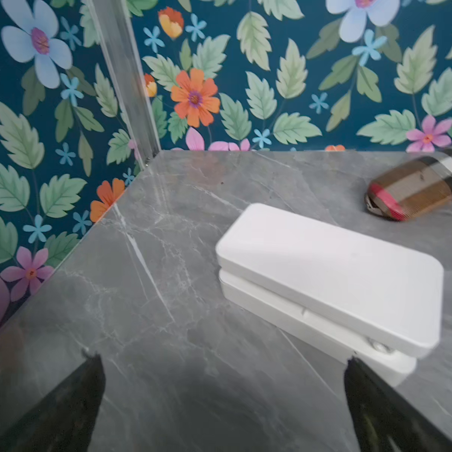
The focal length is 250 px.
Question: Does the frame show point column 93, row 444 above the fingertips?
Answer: No

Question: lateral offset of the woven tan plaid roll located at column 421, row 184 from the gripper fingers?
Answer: Right 8.0 inches

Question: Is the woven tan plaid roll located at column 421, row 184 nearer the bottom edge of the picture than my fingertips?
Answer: No

